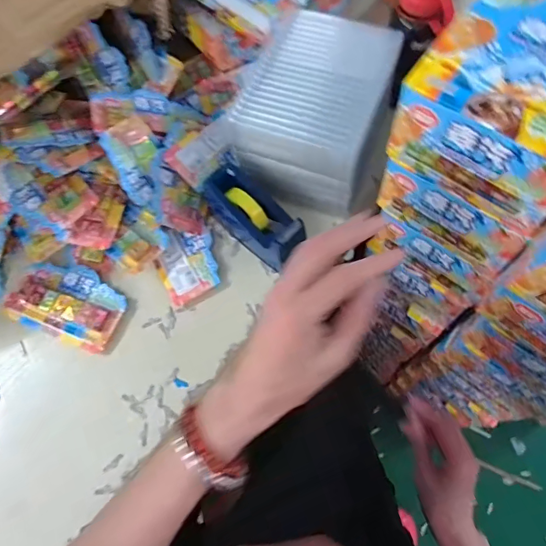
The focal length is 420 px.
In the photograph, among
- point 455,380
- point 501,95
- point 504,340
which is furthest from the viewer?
point 455,380

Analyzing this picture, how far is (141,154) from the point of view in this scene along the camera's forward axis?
0.509 m

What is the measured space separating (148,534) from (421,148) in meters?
0.372

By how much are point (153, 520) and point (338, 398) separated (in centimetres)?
39.0

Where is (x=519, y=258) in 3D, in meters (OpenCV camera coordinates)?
(0.235, -0.015, 0.384)

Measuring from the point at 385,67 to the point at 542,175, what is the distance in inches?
9.61

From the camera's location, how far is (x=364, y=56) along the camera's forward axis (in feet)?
1.575

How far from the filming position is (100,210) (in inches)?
20.03

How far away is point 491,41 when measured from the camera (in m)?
0.325

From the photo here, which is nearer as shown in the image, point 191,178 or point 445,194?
point 445,194

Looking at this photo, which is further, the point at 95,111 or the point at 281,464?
the point at 281,464

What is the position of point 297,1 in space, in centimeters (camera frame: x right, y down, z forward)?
(3.4, -37.2, 55.2)

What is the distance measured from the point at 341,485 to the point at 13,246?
0.563m

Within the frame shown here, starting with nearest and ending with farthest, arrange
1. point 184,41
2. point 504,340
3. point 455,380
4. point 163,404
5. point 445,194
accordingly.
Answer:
point 445,194
point 504,340
point 163,404
point 184,41
point 455,380

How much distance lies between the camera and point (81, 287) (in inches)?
21.16

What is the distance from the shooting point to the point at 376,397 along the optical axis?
1.097 m

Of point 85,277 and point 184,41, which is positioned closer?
point 85,277

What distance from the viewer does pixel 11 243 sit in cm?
57.0

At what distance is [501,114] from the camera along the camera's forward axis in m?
0.304

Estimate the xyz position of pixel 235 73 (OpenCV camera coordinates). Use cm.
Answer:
(-5.7, -31.2, 64.0)

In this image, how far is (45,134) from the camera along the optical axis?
0.500m

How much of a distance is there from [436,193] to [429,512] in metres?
0.324

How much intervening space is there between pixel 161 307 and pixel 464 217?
36.3 cm
